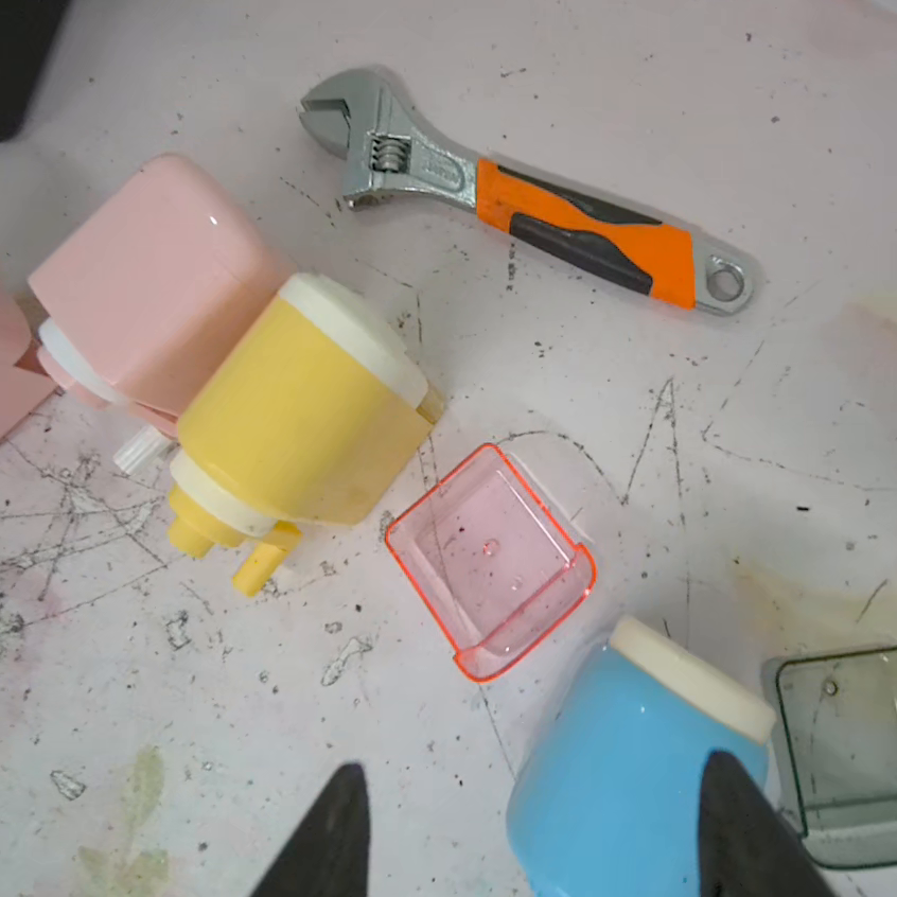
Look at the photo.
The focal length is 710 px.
To fit around the pink sharpener located at (503, 573), the fingers should spread 6.7 centimeters.
The camera depth at the grey-green plastic sharpener located at (869, 775) is 24.8 centimeters.
Measured from the camera, the yellow pencil sharpener located at (312, 418) is 20.7 centimeters away.
The depth of the pink sharpener located at (503, 573) is 27.1 centimeters.
